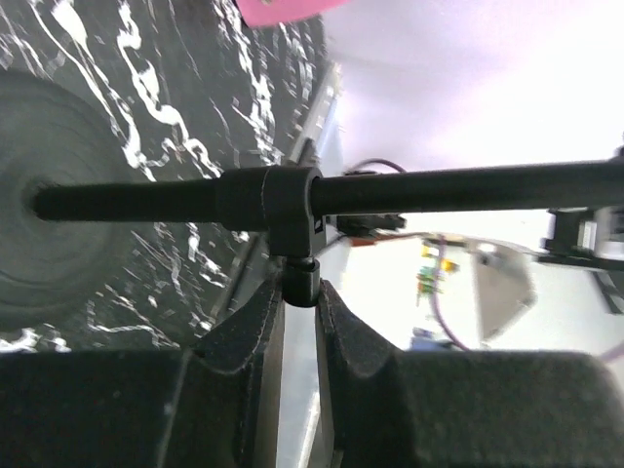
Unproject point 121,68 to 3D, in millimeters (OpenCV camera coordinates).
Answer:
(-111, -102, 230)

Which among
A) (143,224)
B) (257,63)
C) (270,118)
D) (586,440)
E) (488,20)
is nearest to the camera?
(586,440)

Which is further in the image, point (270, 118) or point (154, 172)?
point (270, 118)

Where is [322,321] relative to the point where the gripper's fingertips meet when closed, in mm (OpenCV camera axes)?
(6, 4, -51)

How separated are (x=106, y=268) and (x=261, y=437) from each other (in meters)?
0.206

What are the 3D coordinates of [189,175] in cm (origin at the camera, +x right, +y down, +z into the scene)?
(-9.3, -5.0, 30.9)

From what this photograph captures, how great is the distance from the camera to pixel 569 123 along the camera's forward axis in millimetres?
631

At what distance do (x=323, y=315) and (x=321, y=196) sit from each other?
0.123ft

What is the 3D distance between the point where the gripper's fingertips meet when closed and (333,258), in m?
0.711

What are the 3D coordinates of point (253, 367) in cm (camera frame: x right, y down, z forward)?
(-0.8, 2.1, 6.2)

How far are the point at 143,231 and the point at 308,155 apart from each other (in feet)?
1.182

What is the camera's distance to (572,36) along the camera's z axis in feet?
1.739

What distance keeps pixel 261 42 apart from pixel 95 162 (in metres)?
0.256

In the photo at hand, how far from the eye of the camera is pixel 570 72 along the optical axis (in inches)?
22.40

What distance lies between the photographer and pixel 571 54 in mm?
549

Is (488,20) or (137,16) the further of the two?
(488,20)

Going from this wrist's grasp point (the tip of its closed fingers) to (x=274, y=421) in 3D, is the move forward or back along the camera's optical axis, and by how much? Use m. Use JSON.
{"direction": "back", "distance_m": 0.060}

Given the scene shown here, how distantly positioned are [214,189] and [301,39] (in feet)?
1.520

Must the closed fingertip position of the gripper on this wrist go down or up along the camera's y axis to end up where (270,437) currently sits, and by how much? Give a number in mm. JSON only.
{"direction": "down", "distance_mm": 25}

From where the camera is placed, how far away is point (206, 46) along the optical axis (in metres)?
0.309

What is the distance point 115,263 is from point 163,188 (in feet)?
0.445

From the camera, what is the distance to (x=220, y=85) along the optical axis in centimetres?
33.6

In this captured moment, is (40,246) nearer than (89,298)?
Yes

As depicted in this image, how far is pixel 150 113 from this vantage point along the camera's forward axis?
0.258 m

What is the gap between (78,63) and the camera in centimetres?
20.2

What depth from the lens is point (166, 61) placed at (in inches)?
10.47

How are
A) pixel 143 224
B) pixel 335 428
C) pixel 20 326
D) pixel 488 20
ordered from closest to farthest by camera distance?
pixel 335 428
pixel 20 326
pixel 143 224
pixel 488 20
